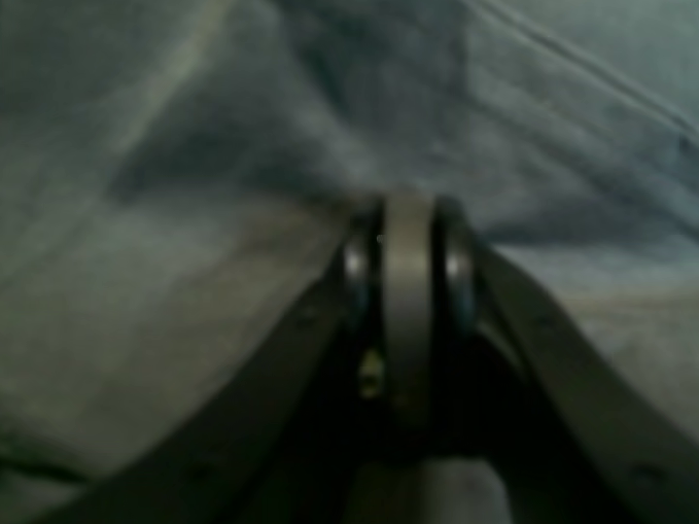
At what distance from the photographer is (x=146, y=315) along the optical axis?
0.365 ft

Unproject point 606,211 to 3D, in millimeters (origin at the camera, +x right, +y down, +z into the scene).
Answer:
(61, -12, 127)

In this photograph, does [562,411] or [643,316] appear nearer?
[562,411]

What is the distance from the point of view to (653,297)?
126 millimetres

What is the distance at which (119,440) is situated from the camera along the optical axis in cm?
10.6

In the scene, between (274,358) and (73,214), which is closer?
(274,358)

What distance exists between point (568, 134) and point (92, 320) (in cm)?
10.5

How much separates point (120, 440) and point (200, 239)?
0.039m

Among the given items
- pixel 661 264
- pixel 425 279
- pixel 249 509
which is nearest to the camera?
pixel 249 509

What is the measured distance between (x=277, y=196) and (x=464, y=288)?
0.155ft

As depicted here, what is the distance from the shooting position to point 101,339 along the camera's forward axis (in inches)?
4.32

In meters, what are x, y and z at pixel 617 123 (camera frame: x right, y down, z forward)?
(0.062, -0.032, 0.124)

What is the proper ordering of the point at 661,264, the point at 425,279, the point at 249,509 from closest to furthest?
the point at 249,509, the point at 425,279, the point at 661,264

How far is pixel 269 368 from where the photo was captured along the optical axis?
0.246ft

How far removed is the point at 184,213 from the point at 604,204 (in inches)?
3.63

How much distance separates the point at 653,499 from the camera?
4.9cm

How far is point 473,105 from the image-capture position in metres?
0.124

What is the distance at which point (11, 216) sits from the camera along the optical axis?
113mm

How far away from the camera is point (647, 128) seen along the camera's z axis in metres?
0.124

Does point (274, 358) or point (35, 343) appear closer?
point (274, 358)

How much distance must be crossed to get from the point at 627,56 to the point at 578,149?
0.030 m

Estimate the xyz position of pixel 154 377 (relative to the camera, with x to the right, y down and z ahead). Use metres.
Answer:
(-0.035, 0.021, 0.109)

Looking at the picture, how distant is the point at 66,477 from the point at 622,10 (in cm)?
15.6
